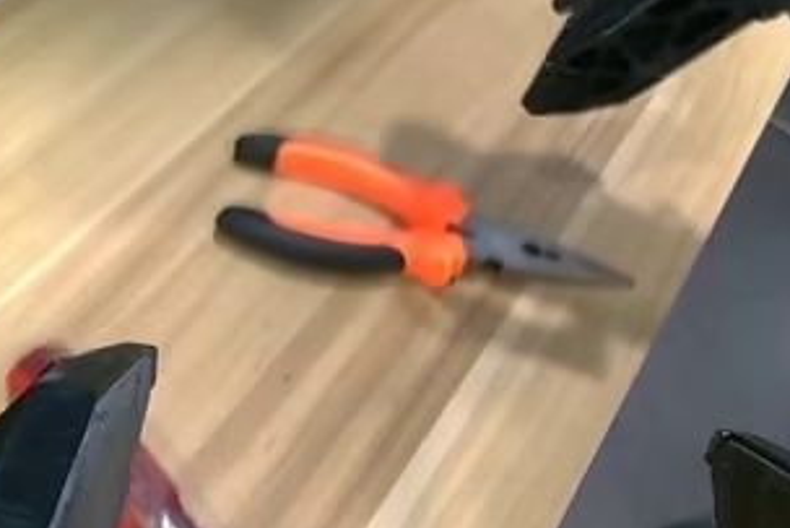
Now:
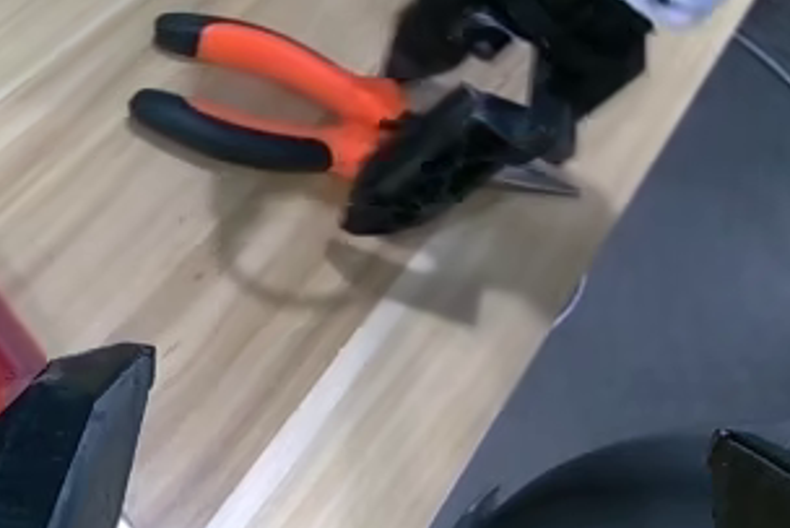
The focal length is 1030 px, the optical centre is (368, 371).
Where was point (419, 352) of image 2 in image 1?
[495, 442]
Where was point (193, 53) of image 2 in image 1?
[270, 169]
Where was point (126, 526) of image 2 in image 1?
out of view
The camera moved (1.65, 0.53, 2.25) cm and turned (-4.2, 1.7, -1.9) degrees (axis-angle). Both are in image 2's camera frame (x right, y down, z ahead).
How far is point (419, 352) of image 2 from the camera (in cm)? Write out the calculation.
Same point in image 1: (495, 442)
Lens distortion: small
Corrected for the turn = (495, 442) rotated by (4.2, -1.7, 1.9) degrees = (463, 370)
Shift in x = 463 − 419 = 44 px
Pixels from centre = 463 − 368 = 95 px
Depth = (focal length × move right − pixels from centre × move ahead) ÷ shift = (1030 × 1.65 − 95 × 2.25) ÷ 44 = (1699.5 − 213.75) ÷ 44 = 1485.75 ÷ 44 = 33.8 cm
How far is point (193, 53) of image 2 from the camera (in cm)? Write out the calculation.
Same point in image 1: (270, 169)
Lens distortion: small
Corrected for the turn = (270, 169) rotated by (4.2, -1.7, 1.9) degrees = (245, 85)
Shift in x = 245 − 193 = 52 px
Pixels from centre = 245 − 368 = -123 px
Depth = (focal length × move right − pixels from centre × move ahead) ÷ shift = (1030 × 1.65 − (-123) × 2.25) ÷ 52 = (1699.5 − (-276.75)) ÷ 52 = 1976.25 ÷ 52 = 38.0 cm
